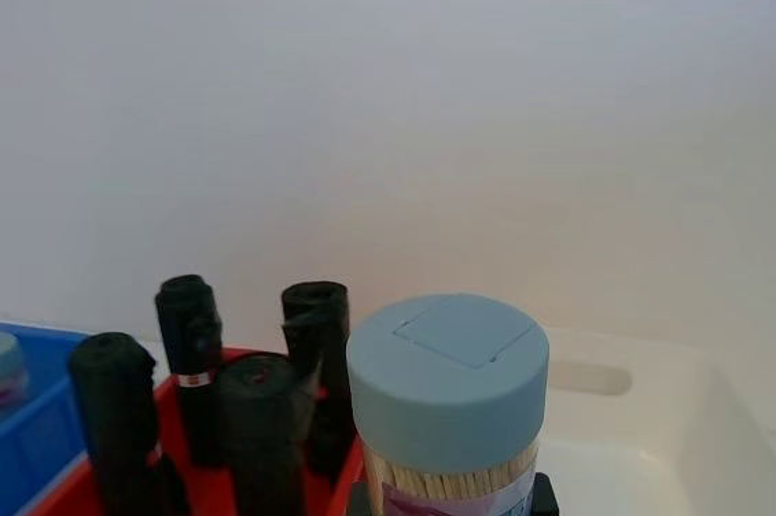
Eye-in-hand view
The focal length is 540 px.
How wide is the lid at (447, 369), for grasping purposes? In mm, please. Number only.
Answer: 42
